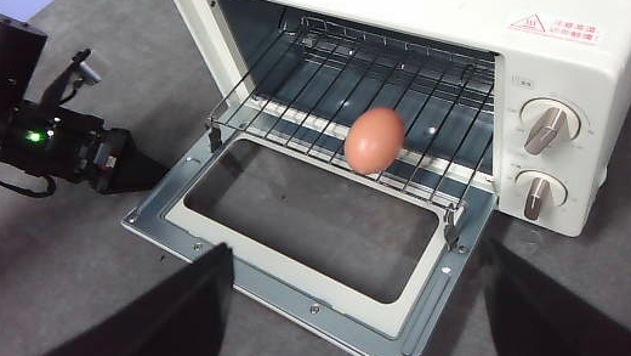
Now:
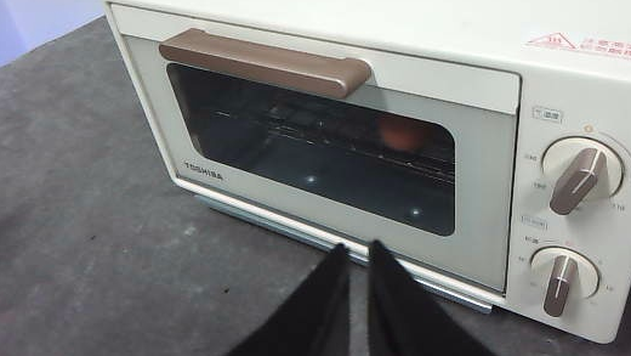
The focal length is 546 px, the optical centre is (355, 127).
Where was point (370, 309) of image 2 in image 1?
on the gripper
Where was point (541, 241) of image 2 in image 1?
[523, 166]
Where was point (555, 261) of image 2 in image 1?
[532, 181]
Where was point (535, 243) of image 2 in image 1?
[518, 168]
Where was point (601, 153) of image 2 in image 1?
[562, 112]
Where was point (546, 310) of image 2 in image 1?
[526, 215]
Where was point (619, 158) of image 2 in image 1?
[576, 115]
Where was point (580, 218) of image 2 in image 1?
[550, 152]
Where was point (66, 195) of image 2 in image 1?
[143, 121]
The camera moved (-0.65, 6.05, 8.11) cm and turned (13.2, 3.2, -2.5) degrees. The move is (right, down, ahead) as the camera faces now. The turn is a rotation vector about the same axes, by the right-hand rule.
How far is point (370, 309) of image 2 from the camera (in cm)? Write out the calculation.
Same point in image 1: it moves with the camera, so can't triangulate
Depth ≈ 10.8 cm
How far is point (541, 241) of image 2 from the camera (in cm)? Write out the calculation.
Same point in image 1: (523, 166)
Lens distortion: small
Corrected for the turn = (523, 166) rotated by (-13.2, -3.2, 2.5) degrees = (492, 302)
Shift in y = 302 - 241 = 61 px
Pixels from centre = 302 - 127 = 175 px
Depth = (focal length × move down - pixels from centre × move ahead) / shift = (546 × 6.05 - 175 × 8.11) / 61 = (3303.3 - 1419.25) / 61 = 1884.05 / 61 = 30.9 cm
